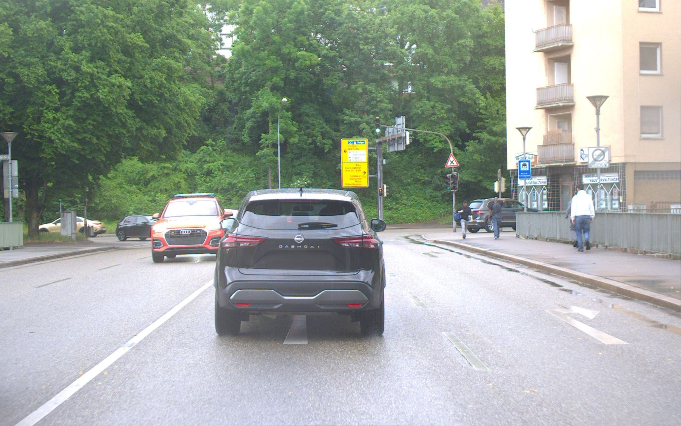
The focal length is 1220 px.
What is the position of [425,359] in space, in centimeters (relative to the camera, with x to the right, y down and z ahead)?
(82, 139, 1132)

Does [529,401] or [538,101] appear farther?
[538,101]

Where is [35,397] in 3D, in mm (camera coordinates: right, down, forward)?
(-2279, 1407, 9141)

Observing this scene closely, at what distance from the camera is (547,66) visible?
61.9 meters

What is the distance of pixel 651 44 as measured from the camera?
180 ft

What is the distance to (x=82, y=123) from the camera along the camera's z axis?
52.8m

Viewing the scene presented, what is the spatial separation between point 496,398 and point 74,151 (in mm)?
50843

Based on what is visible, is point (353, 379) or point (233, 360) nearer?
point (353, 379)

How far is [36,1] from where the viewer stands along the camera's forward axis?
56.5m

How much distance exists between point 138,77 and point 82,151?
427 cm

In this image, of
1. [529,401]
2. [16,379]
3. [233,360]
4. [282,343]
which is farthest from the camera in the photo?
[282,343]

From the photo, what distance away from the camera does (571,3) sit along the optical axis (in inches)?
2412

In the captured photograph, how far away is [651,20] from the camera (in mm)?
54984

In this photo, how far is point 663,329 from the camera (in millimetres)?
13894

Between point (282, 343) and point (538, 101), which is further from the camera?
point (538, 101)

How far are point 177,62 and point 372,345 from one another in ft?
146

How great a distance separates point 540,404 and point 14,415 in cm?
371

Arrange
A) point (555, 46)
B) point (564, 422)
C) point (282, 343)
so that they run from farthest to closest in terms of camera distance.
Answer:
point (555, 46), point (282, 343), point (564, 422)

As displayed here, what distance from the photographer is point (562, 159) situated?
5980cm

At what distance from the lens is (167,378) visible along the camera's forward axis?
33.9ft

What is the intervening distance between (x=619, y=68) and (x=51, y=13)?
84.9 feet

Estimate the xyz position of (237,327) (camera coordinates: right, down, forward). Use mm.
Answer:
(-1005, 1184, 12177)

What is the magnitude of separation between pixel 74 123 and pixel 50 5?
5.32m
